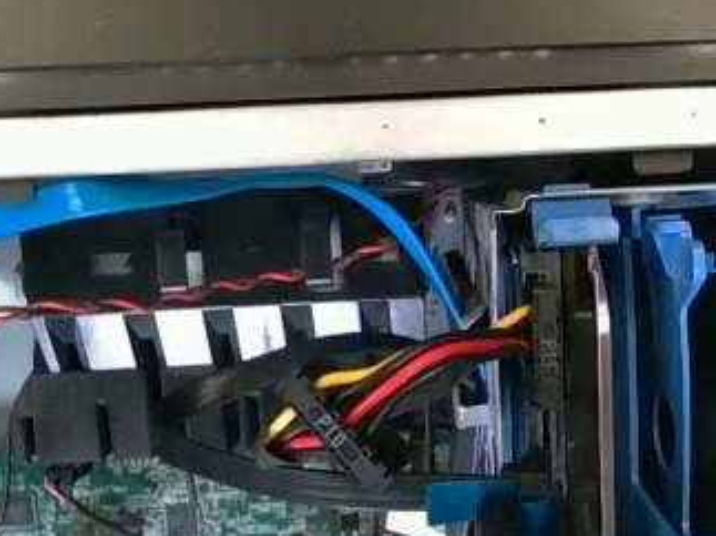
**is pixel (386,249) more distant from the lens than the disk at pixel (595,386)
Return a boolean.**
true

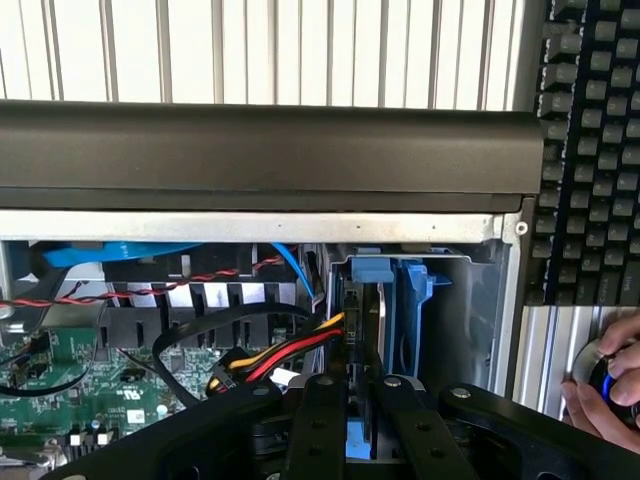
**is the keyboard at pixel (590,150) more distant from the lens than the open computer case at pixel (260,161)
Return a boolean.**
true

